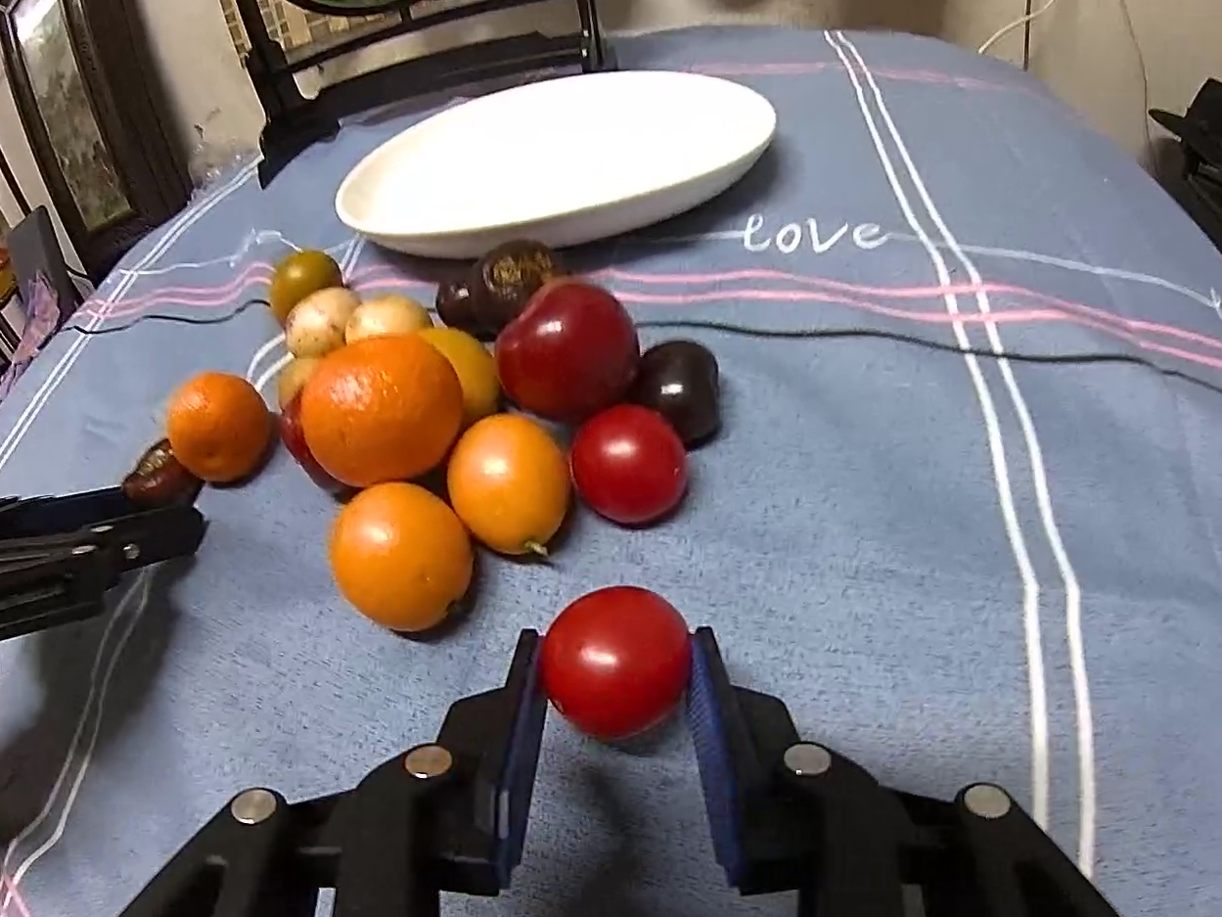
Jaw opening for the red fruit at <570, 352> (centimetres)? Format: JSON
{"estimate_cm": 3.7}

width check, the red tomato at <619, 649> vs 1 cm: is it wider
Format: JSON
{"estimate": true}

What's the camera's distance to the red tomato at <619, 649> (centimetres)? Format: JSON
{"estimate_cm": 10.6}

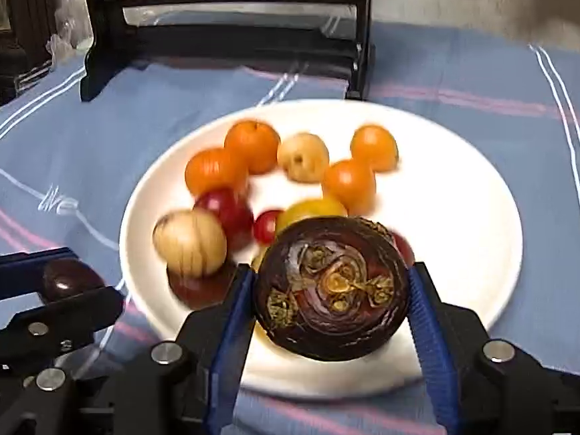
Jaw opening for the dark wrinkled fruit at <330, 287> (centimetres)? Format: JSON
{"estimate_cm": 4.2}

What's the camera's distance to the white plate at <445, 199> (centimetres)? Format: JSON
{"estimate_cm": 29.1}

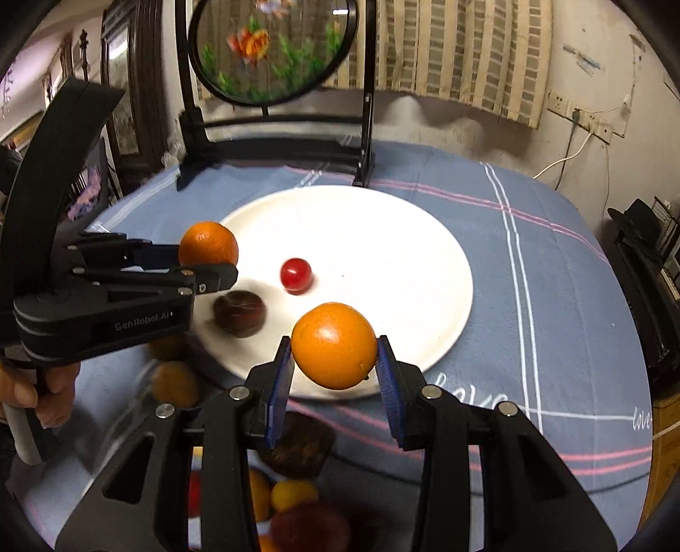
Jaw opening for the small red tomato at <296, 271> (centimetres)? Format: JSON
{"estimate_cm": 2.7}

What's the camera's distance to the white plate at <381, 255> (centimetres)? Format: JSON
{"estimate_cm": 26.5}

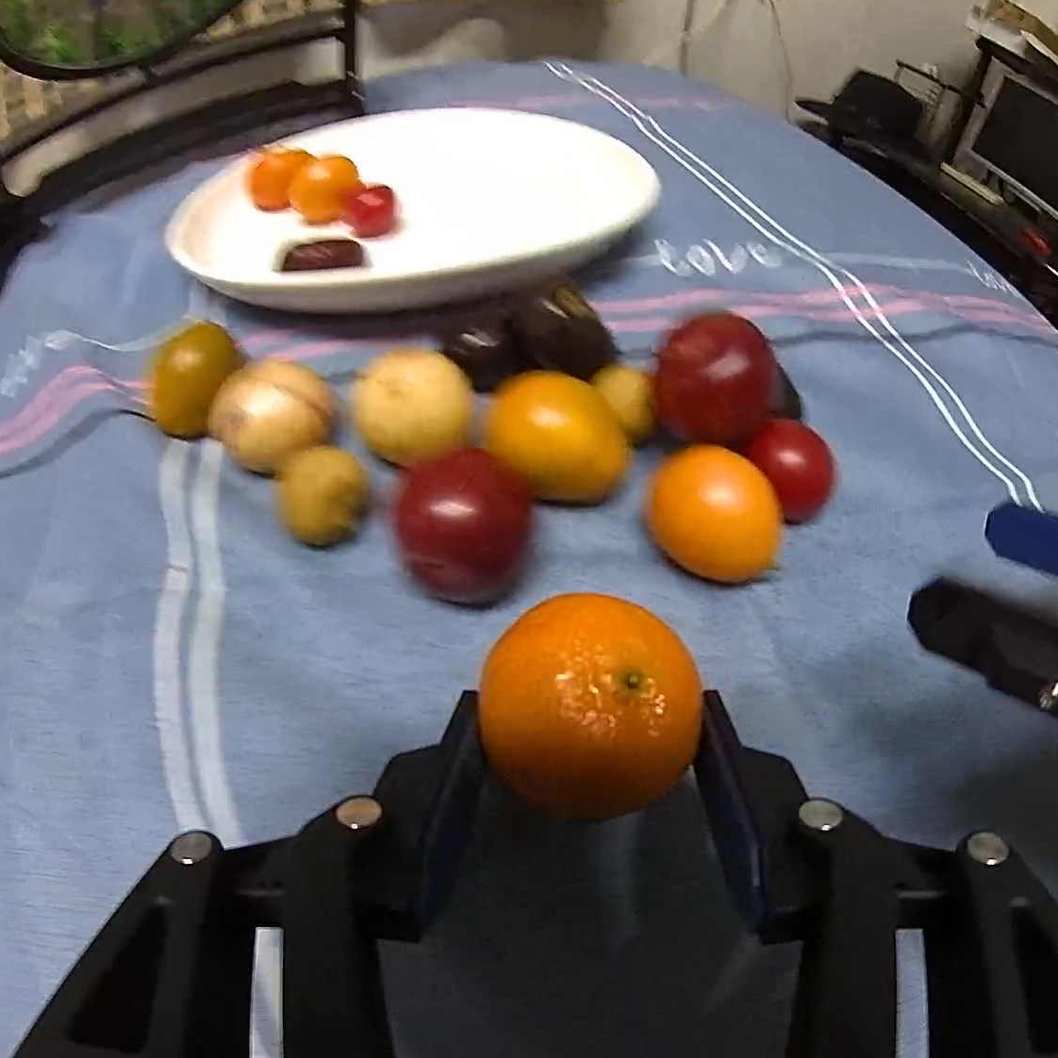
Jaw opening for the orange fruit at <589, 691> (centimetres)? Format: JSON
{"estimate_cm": 4.1}

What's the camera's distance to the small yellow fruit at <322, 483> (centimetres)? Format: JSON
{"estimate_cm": 14.5}

